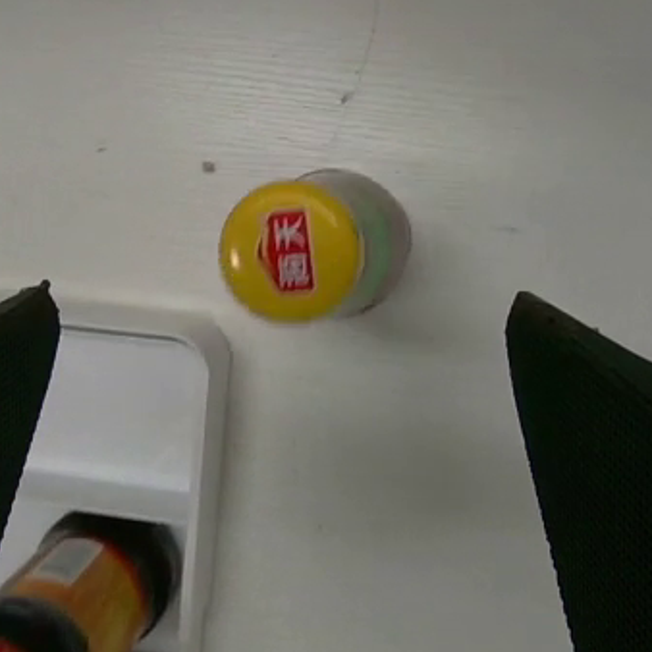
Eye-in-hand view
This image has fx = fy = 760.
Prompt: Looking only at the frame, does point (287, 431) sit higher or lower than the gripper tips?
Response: lower

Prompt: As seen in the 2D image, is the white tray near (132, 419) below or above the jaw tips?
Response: below

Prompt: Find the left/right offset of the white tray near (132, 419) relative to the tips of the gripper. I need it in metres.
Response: 0.082 metres to the left

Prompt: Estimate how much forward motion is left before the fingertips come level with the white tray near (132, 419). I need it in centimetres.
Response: approximately 7.6 centimetres

